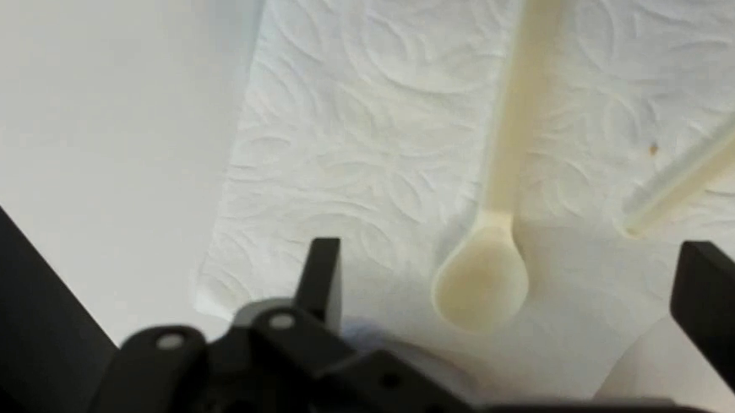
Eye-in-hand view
For this image, determine the depth of the paper napkin at (x=367, y=102). (Unit: inches) -> About 7.3 in.
Which one is deeper in the image, pixel (x=658, y=300) or pixel (x=696, y=313)? -> Pixel (x=658, y=300) is deeper.
So how far away from us is pixel (x=699, y=141) in this picture? (Unit: inches) -> Estimated at 7.3 in.
Compute the depth of pixel (x=567, y=389) in camera coordinates. (Unit: inches) -> 11.2 in from the camera.
Say the depth of pixel (x=255, y=91). (Unit: inches) -> 7.4 in.
Give me the range from the camera to pixel (x=421, y=29). (Unit: inches) -> It's 6.6 in away.
Pixel (x=170, y=16) is how far from the camera? (Unit: inches) -> Approximately 6.9 in.
